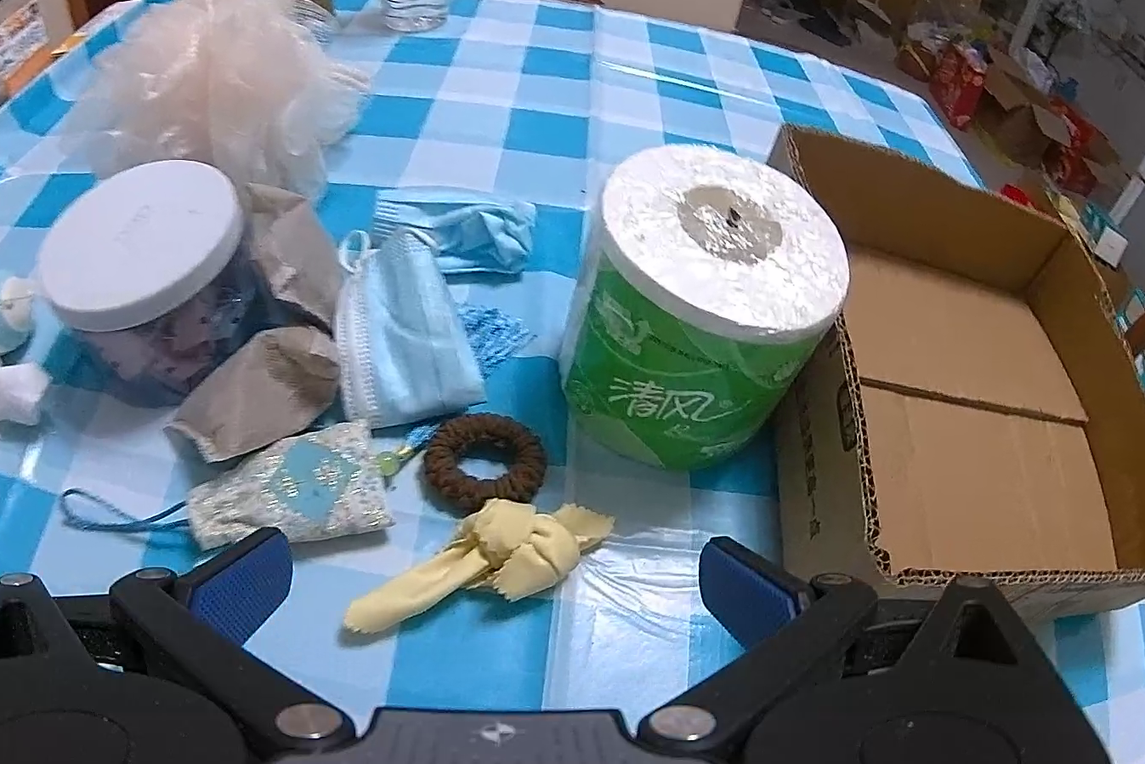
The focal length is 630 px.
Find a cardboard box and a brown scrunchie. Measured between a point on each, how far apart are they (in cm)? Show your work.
Cardboard box: at (970, 419), depth: about 27.2 cm
Brown scrunchie: at (517, 443), depth: about 25.0 cm
Offset in the image plane: about 24.7 cm
Depth offset = 27.2 - 25.0 = 2.2 cm
Straight-line distance = sqrt(offset in the image plane^2 + depth offset^2) = sqrt(24.7^2 + 2.2^2) = 24.8 cm
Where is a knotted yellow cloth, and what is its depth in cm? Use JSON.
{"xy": [512, 550], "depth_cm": 21.5}
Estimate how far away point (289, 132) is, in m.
0.285
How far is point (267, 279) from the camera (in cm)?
25.0
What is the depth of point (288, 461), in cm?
23.2
